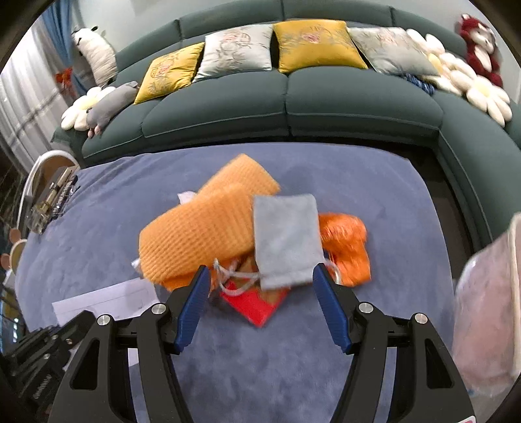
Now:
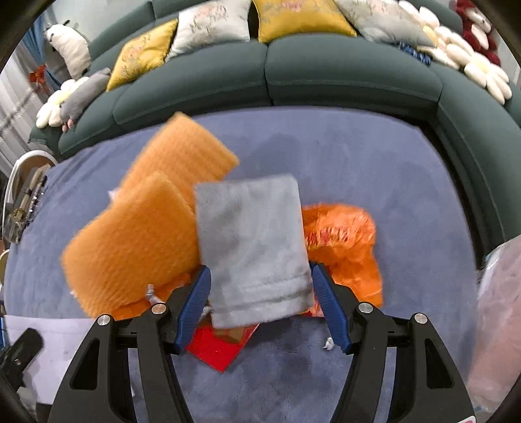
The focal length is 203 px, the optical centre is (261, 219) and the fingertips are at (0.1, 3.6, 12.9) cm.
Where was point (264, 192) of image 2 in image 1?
[294, 203]
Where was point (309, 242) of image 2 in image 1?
[323, 236]
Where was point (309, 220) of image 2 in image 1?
[322, 222]
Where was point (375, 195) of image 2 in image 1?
[369, 208]
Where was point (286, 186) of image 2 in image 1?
[308, 201]
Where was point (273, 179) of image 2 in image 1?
[300, 196]
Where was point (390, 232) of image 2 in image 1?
[378, 233]
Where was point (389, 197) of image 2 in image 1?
[380, 210]
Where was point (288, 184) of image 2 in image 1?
[310, 200]
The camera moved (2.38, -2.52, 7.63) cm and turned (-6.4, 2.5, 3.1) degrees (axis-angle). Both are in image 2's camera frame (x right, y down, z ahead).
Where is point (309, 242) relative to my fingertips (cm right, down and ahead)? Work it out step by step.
Same point in image 1: (323, 236)
Lens distortion: small
With the camera's turn undone = (323, 236) rotated by (6.4, -2.5, -3.1) degrees = (314, 210)
Shift in y = 210 - 242 = -32 px
Pixels from centre = 210 - 219 = -9 px
Depth = (focal length * move down - pixels from centre * move ahead) / shift = (203 * (-2.52) - (-9) * 7.63) / (-32) = (-511.56 - (-68.67)) / (-32) = -442.89 / (-32) = 13.8 cm
Right of the camera = (x - centre x) * depth / focal length = (309 - 261) * 13.8 / 203 = 3.3 cm
Down from the camera = (y - centre y) * depth / focal length = (242 - 219) * 13.8 / 203 = 1.6 cm
Offset = (right, down, depth) - fingertips = (3.3, 1.6, 13.8) - (0.1, 3.6, 12.9) = (3.2, -2.0, 0.9) cm
If I closed now, would that point be between the fingertips? maybe
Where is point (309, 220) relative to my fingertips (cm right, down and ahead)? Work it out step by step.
Same point in image 1: (322, 222)
Lens distortion: small
With the camera's turn undone = (322, 222) rotated by (6.4, -2.5, -3.1) degrees = (312, 196)
Shift in y = 196 - 220 = -24 px
Pixels from centre = 196 - 219 = -23 px
Depth = (focal length * move down - pixels from centre * move ahead) / shift = (203 * (-2.52) - (-23) * 7.63) / (-24) = (-511.56 - (-175.49)) / (-24) = -336.07 / (-24) = 14.0 cm
Right of the camera = (x - centre x) * depth / focal length = (309 - 261) * 14.0 / 203 = 3.3 cm
Down from the camera = (y - centre y) * depth / focal length = (220 - 219) * 14.0 / 203 = 0.1 cm
Offset = (right, down, depth) - fingertips = (3.3, 0.1, 14.0) - (0.1, 3.6, 12.9) = (3.2, -3.5, 1.1) cm
If I closed now, would that point be between the fingertips? no
